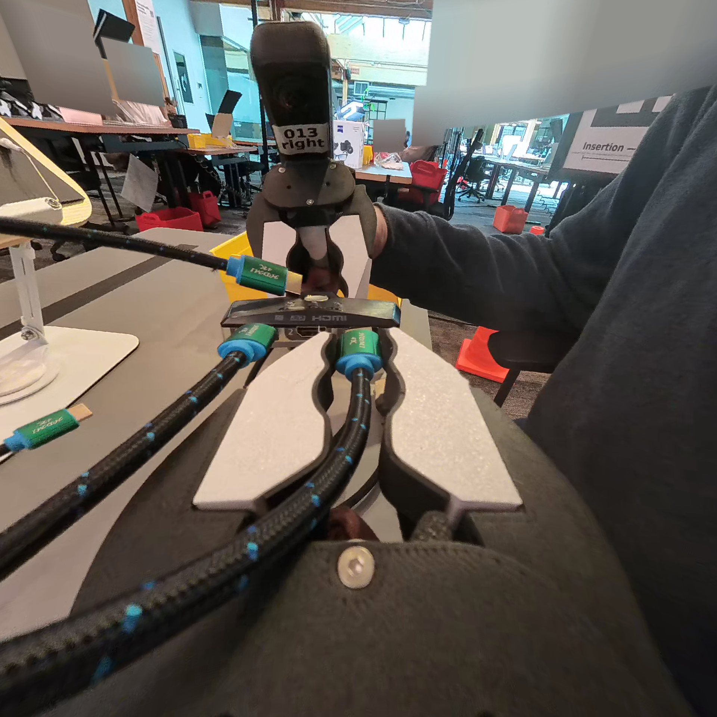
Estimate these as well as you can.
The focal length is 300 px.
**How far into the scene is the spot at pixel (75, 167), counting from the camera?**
229 cm

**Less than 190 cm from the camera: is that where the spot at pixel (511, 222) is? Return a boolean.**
false

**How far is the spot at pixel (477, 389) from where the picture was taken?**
9 cm

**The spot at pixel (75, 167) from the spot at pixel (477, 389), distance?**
343 cm

